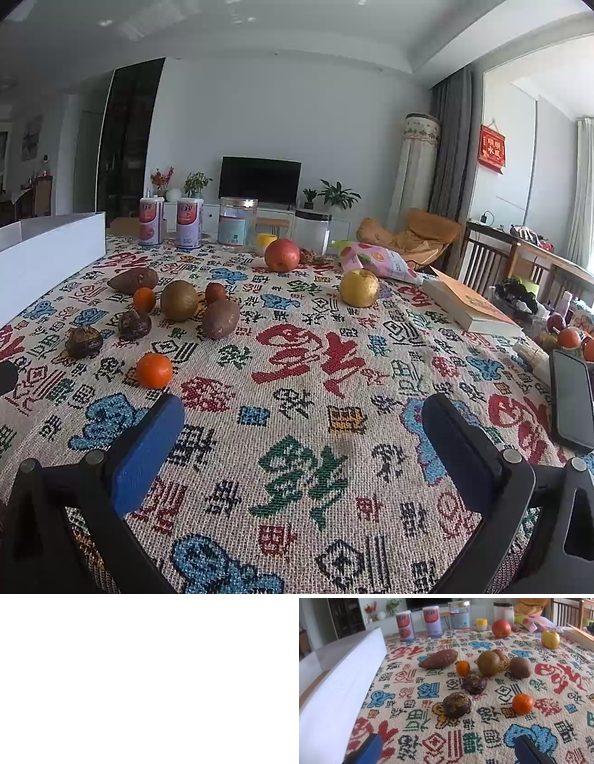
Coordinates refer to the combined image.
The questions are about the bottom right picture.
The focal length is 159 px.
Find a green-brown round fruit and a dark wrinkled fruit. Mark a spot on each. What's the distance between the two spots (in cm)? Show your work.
Green-brown round fruit: at (488, 662), depth ≈ 29.6 cm
Dark wrinkled fruit: at (456, 704), depth ≈ 22.5 cm
Gap in the image plane ≈ 9.9 cm
Depth gap = 29.6 - 22.5 = 7.1 cm
Straight-line distance = √(gap in the image plane² + depth gap²) = √(9.9² + 7.1²) = 12.2 cm
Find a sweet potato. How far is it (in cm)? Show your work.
Pixel: (439, 658)
Edge pixels: (421, 667), (458, 653)
Span in pixels = √((458 - 421)² + (667 - 653)²) = 40 px
Real span ≈ 9.2 cm
Depth = focal length × real span / span in pixels = 159 × 9.2 / 40 = 36.6 cm
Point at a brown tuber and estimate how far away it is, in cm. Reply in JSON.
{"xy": [520, 667], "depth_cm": 27.4}
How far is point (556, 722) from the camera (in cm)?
19.2
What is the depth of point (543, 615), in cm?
205.8
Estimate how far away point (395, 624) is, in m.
2.76
